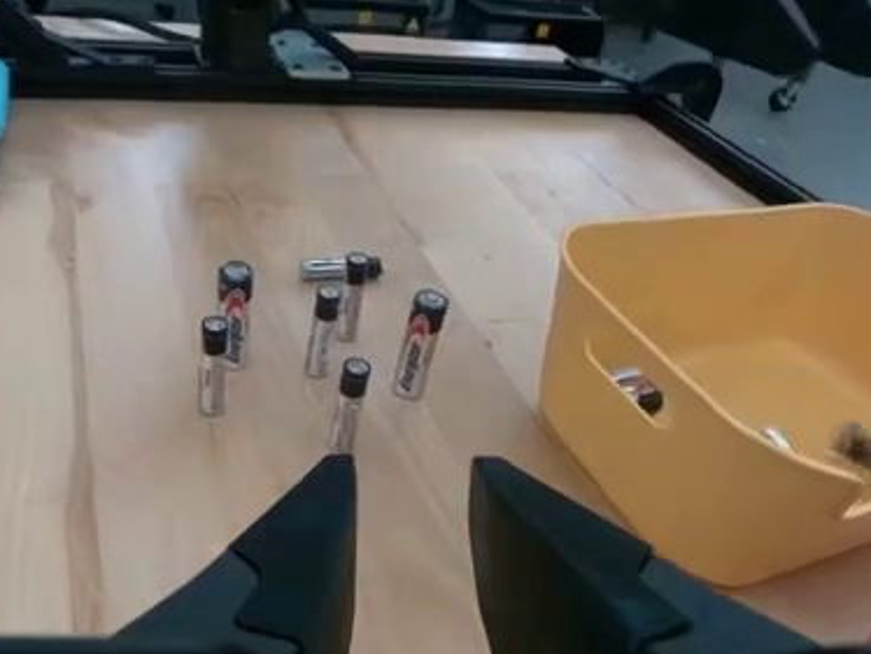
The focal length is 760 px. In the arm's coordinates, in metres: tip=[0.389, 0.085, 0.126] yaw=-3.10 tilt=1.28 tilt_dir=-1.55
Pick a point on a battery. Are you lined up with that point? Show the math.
Battery: at (429, 301)
Spot straight below the gripper: below the image
Error right in the image ≈ 0.030 m
Error up in the image ≈ 0.180 m
Image right, in the arm's axes = (cos(yaw), sin(yaw)) = (cos(-3.10), sin(-3.10)) = (-0.999, -0.042)
Image up, in the arm's axes = (-sin(yaw), cos(yaw)) = (0.042, -0.999)
Move = error right · image right + error up · image up = 0.030 · (-0.999, -0.042) + 0.180 · (0.042, -0.999) = (-0.022, -0.181) m
New position = tip + move = (0.389, 0.085) + (-0.022, -0.181) = (0.367, -0.096) m
Distance to move = √((-0.022)² + (-0.181)²) = 0.182 m
Lined up (within 0.02 m)? 0.182 ≥ 0.02, so no
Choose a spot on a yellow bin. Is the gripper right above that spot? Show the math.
Yellow bin: at (802, 322)
Spot straight below the gripper: below the image
Error right in the image ≈ 0.235 m
Error up in the image ≈ 0.241 m
Image right, in the arm's axes = (cos(yaw), sin(yaw)) = (cos(-3.10), sin(-3.10)) = (-0.999, -0.042)
Image up, in the arm's axes = (-sin(yaw), cos(yaw)) = (0.042, -0.999)
Move = error right · image right + error up · image up = 0.235 · (-0.999, -0.042) + 0.241 · (0.042, -0.999) = (-0.225, -0.251) m
New position = tip + move = (0.389, 0.085) + (-0.225, -0.251) = (0.164, -0.166) m
Distance to move = √((-0.225)² + (-0.251)²) = 0.337 m
Lined up (within 0.02 m)? 0.337 ≥ 0.02, so no
